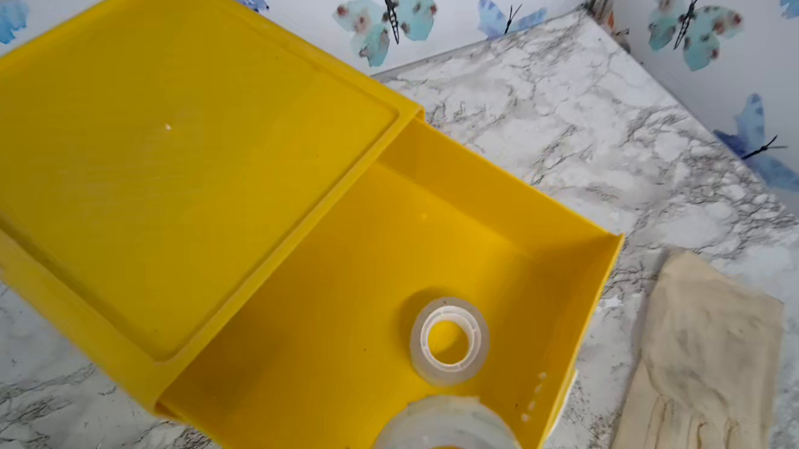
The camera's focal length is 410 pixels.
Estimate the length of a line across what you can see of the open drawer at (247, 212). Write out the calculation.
Actual size: about 18.9 cm
Edge pixels: (135, 400), (339, 61)
Size in the image = sqrt((339 - 135)^2 + (400 - 61)^2) = 396 px
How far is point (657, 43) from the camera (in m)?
0.670
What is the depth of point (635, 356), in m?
0.414
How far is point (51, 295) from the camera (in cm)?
16.7
